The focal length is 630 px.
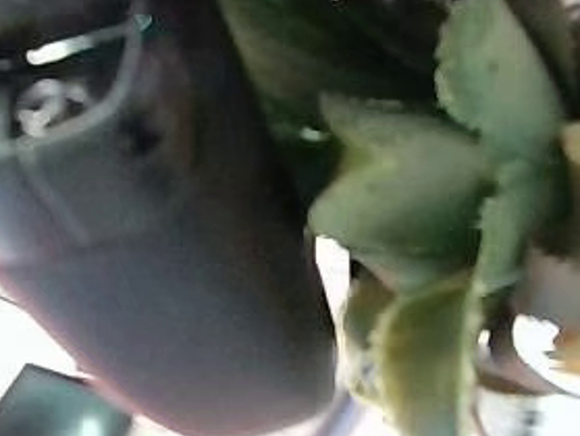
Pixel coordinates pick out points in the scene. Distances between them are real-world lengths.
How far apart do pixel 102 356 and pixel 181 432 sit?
2.2 cm

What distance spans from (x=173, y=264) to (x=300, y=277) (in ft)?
0.065

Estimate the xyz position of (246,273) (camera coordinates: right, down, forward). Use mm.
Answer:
(-5, 6, 71)

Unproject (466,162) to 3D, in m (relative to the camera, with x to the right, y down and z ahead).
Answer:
(0.020, -0.006, 0.069)

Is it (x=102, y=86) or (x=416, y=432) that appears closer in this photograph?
(x=102, y=86)

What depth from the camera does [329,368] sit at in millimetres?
94

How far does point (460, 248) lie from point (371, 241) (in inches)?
0.44

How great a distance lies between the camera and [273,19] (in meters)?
0.073

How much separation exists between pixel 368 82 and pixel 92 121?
0.121 ft

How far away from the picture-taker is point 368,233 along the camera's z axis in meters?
0.072

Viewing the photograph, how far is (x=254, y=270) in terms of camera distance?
72mm

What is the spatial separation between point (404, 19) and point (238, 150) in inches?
1.10

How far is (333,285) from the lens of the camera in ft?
0.291

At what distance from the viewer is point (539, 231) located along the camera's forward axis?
0.234ft

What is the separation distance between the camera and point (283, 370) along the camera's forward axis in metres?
0.085

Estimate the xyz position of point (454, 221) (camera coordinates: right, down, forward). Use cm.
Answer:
(1.9, 0.0, 7.2)

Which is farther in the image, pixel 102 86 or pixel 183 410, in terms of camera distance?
pixel 183 410

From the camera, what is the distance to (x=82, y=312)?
67 millimetres

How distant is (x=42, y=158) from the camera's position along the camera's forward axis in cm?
5.1
